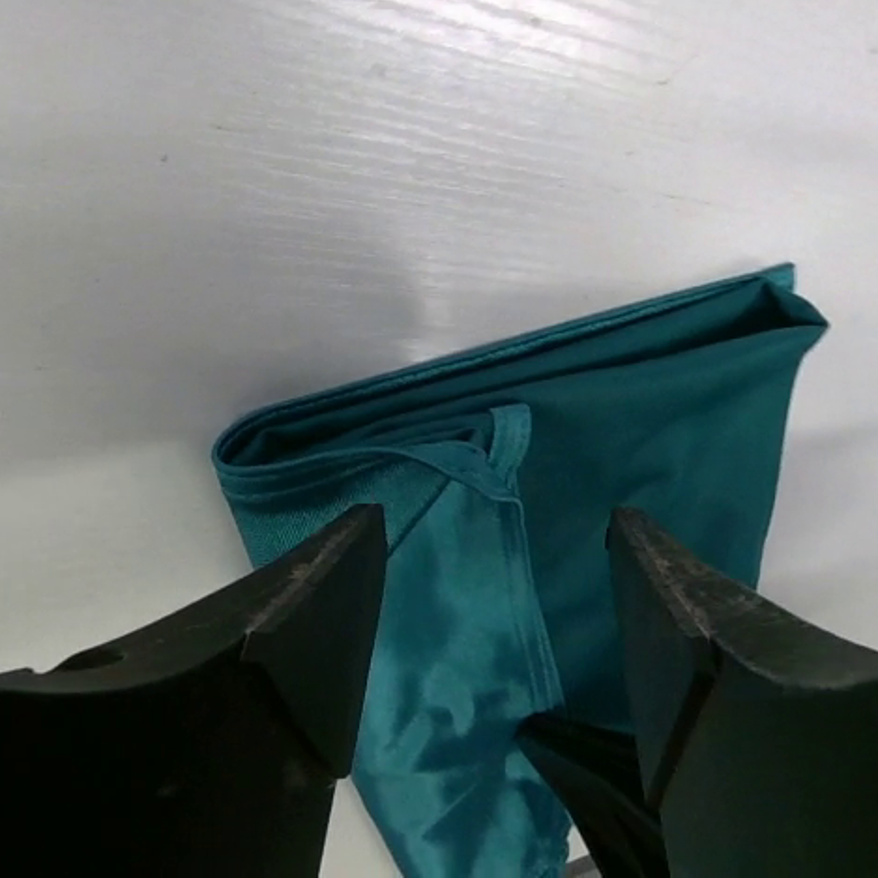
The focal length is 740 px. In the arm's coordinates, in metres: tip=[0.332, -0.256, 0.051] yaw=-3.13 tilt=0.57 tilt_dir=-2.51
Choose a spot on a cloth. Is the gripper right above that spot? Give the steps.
Cloth: pixel (497, 452)
Going straight down, the gripper lands at: (447, 455)
Error right in the image ≈ 0.014 m
Error up in the image ≈ -0.005 m
Image right, in the arm's axes = (cos(yaw), sin(yaw)) = (cos(-3.13), sin(-3.13)) = (-1.000, -0.012)
Image up, in the arm's axes = (-sin(yaw), cos(yaw)) = (0.012, -1.000)
Move = error right · image right + error up · image up = 0.014 · (-1.000, -0.012) + (-0.005) · (0.012, -1.000) = (-0.014, 0.005) m
New position = tip + move = (0.332, -0.256) + (-0.014, 0.005) = (0.318, -0.251) m
Length of the move = √((-0.014)² + 0.005²) = 0.015 m
Lined up (within 0.02 m)? 0.015 < 0.02, so yes
